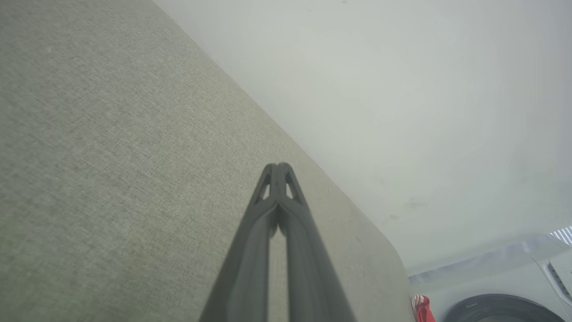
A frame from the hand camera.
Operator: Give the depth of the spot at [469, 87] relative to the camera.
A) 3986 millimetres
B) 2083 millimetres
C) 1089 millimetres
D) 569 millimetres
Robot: D
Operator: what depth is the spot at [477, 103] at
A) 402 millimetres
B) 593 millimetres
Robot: B
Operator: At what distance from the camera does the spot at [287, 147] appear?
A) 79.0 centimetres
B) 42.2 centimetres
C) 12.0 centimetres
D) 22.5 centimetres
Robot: B
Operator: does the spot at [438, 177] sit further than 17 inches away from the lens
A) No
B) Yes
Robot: B
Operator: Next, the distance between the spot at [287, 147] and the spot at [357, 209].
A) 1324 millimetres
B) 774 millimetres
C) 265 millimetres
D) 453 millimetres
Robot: C
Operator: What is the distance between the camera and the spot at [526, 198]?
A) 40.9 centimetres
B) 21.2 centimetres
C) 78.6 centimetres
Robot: C
